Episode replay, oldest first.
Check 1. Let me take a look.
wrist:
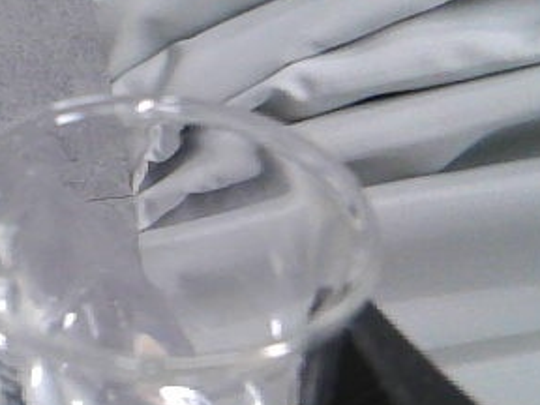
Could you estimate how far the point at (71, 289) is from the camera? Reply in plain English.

Approximately 11.3 cm.

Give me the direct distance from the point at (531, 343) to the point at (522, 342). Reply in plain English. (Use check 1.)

~0.6 cm

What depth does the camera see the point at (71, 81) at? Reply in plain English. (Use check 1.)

The camera is 59.6 cm from the point at (71, 81).

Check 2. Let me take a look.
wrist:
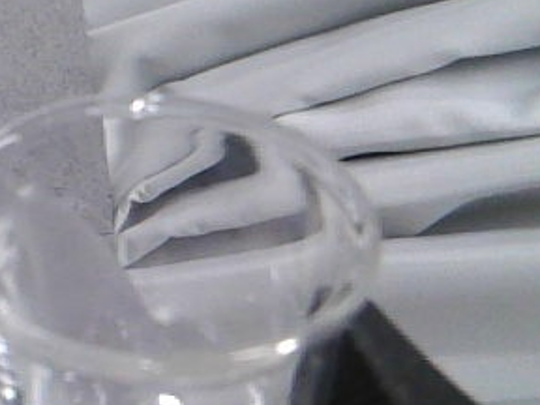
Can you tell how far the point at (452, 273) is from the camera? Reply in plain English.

It's roughly 58.2 cm from the lens.

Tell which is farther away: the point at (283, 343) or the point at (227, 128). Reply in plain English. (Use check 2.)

The more distant is the point at (227, 128).

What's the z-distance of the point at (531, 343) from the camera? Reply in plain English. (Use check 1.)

It's roughly 62.4 cm from the lens.

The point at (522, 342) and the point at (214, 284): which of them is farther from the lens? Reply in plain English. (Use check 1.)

The point at (522, 342) is further away.

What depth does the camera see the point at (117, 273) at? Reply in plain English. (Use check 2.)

That's 10.6 cm.

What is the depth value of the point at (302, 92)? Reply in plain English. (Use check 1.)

Approximately 58.5 cm.

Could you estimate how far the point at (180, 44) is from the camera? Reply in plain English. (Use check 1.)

Approximately 64.7 cm.

